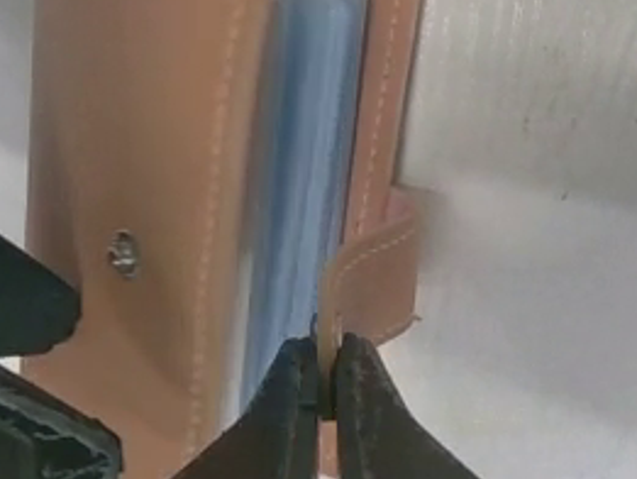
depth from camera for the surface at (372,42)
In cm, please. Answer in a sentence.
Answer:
Its depth is about 17.1 centimeters.
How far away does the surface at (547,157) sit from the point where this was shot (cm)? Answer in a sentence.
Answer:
The depth is 16.5 centimeters.
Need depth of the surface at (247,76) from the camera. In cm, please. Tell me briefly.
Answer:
Somewhere near 14.9 centimeters.
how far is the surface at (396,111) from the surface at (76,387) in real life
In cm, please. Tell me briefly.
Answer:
Approximately 8.5 centimeters.
